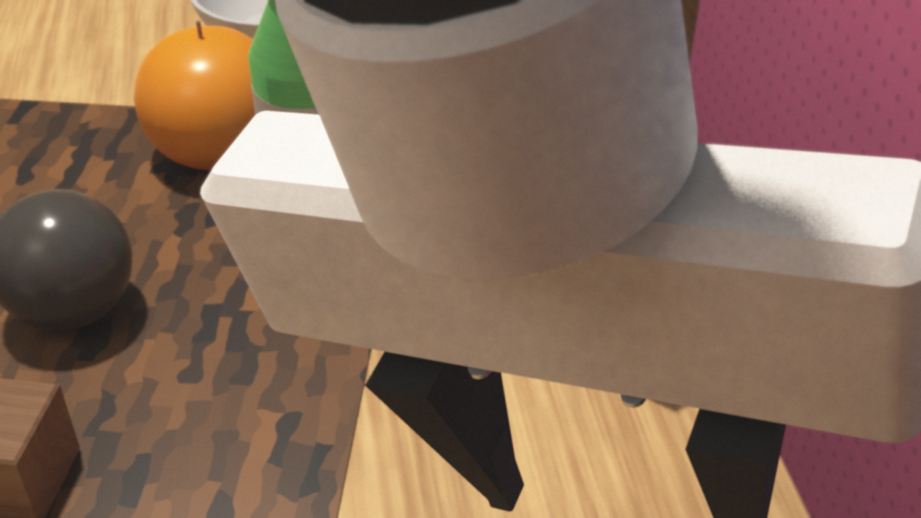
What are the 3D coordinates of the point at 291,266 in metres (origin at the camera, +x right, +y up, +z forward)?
(-0.035, -0.002, 0.233)

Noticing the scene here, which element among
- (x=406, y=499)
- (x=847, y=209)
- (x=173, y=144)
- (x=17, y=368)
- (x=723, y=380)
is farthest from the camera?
(x=173, y=144)

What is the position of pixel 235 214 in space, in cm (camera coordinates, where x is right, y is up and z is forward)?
(-4.5, 0.9, 22.8)

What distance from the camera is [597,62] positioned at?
159 mm

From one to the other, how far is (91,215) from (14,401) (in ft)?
0.33

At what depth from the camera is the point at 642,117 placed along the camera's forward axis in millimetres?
171

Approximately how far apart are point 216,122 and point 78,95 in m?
0.16

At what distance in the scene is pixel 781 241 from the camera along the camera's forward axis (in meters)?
0.18

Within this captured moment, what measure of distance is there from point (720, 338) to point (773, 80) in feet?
2.23

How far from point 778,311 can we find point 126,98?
592 mm

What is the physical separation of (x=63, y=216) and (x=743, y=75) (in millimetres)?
563

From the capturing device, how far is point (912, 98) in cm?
64.8

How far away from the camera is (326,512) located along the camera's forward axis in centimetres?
46.7

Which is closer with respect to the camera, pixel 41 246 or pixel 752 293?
pixel 752 293

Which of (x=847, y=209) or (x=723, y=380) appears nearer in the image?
(x=847, y=209)

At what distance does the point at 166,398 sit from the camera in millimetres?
513

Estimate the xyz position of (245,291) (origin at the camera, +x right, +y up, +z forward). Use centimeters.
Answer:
(-10.8, -1.6, 56.9)

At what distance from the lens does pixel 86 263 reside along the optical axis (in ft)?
1.67

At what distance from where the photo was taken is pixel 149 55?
0.61 metres

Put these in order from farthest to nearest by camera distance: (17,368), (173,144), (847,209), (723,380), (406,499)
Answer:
(173,144), (17,368), (406,499), (723,380), (847,209)

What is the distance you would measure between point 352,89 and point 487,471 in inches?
5.49

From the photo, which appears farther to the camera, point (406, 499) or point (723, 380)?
point (406, 499)

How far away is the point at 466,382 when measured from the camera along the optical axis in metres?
0.26
